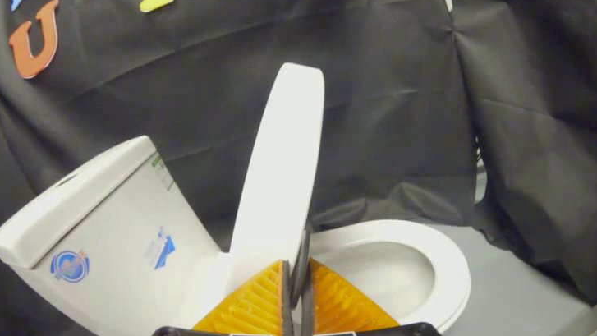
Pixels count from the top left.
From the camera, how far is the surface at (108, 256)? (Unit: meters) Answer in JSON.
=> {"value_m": 0.251}
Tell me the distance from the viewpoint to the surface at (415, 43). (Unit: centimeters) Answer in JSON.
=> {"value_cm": 75.2}
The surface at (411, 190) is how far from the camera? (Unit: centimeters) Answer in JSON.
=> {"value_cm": 104.9}
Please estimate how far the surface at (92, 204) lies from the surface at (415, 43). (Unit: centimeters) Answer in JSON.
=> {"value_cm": 99.7}
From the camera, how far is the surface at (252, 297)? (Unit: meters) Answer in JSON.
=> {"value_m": 0.102}
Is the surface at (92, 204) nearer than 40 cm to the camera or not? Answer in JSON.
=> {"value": true}
